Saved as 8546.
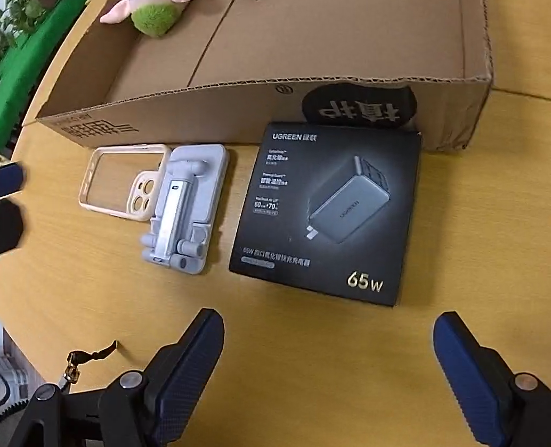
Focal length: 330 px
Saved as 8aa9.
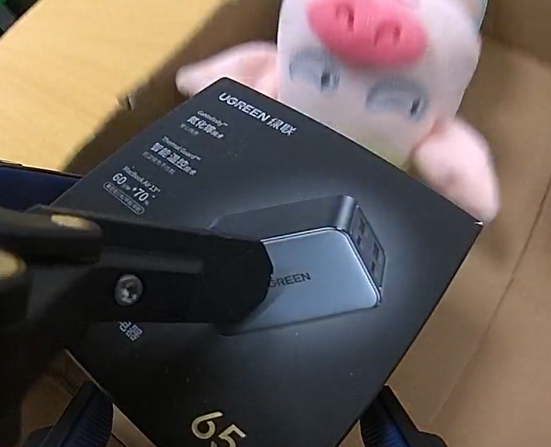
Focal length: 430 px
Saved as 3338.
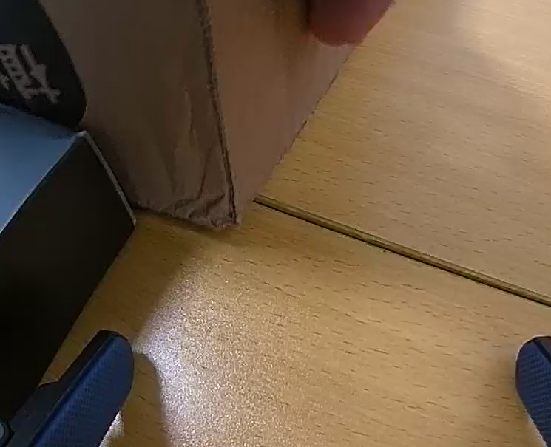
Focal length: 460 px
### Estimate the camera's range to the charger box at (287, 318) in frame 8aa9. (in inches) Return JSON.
{"result_in": 4.2}

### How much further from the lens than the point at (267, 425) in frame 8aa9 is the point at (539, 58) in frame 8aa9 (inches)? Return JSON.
{"result_in": 5.5}

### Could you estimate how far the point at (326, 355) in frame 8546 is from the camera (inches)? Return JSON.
{"result_in": 7.6}

